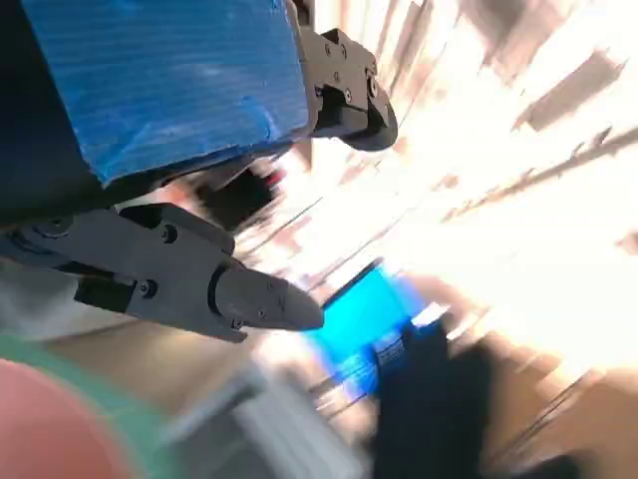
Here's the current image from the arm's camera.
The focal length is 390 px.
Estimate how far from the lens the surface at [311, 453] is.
roughly 101.3 cm
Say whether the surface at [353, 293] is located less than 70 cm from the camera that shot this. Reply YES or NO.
NO
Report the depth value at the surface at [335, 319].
roughly 113.1 cm
